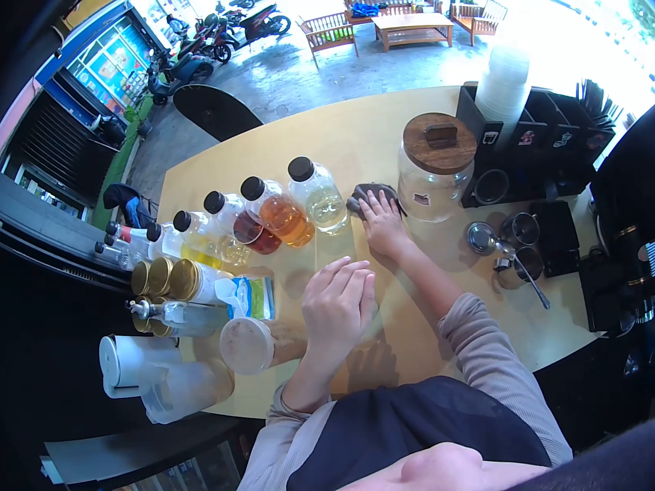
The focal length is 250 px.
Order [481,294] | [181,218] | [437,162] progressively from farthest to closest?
[481,294]
[181,218]
[437,162]

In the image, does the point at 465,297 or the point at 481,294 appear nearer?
the point at 465,297

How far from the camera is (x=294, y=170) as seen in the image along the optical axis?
38.2cm

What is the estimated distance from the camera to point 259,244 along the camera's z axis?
56.6 cm

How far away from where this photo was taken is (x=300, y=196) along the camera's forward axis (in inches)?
19.60

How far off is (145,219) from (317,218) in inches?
89.21

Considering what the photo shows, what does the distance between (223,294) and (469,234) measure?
21.92 inches

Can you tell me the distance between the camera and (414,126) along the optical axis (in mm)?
375

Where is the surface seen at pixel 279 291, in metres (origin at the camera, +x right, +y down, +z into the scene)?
(-0.112, 0.106, 0.571)

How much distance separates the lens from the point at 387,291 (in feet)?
1.68

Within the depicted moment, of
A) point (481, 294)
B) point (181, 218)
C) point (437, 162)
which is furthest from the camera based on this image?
point (481, 294)

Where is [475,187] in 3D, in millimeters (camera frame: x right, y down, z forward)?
(301, -124, 445)

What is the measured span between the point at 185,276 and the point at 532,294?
2.405 feet

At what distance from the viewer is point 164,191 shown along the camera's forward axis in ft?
2.59

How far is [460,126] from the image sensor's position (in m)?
0.36

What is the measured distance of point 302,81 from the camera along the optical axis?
2.77 metres

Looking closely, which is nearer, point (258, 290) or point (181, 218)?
point (181, 218)

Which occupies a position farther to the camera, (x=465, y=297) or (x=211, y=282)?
(x=211, y=282)

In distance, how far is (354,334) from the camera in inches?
11.33

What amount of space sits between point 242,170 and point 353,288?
0.59 m

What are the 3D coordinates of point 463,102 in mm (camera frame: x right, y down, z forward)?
(253, -281, 376)

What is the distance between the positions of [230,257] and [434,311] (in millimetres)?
490

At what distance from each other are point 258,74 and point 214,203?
3973 mm
